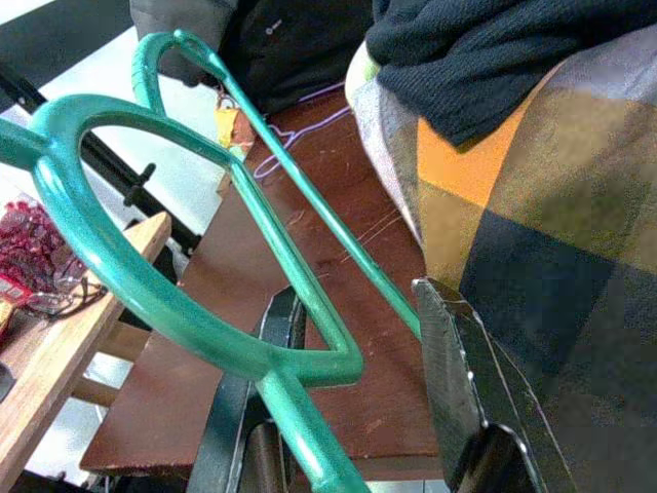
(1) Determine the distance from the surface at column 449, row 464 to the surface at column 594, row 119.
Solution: 0.088 meters
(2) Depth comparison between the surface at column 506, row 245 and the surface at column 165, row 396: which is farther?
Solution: the surface at column 165, row 396
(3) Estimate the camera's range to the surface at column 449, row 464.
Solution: 0.075 meters
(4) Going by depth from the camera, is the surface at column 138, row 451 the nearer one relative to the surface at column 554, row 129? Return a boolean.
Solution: false
